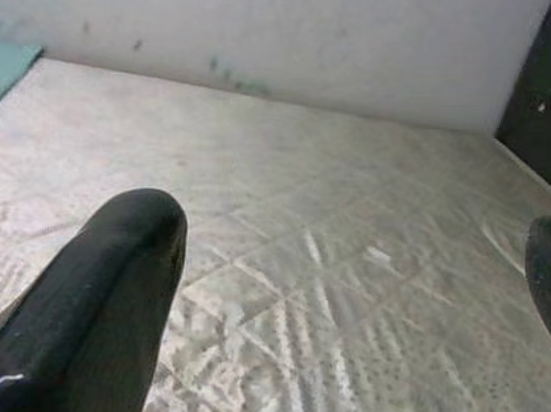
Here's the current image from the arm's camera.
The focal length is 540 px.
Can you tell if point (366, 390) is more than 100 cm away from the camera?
no
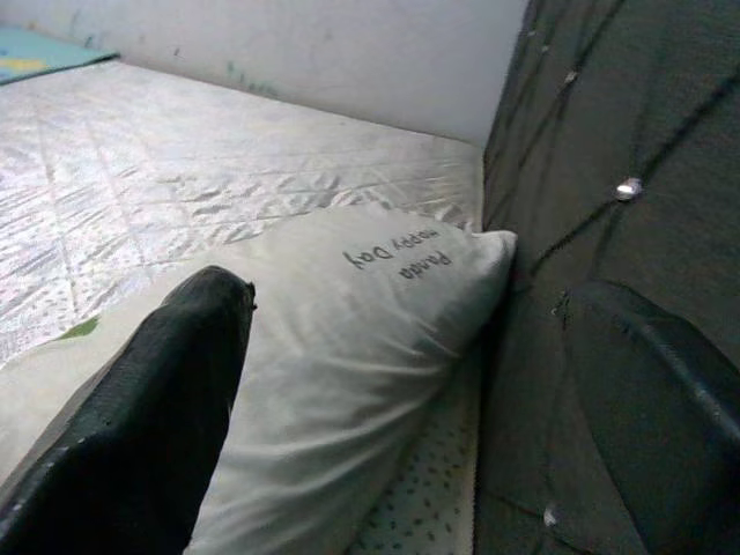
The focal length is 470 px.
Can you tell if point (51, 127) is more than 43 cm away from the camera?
yes
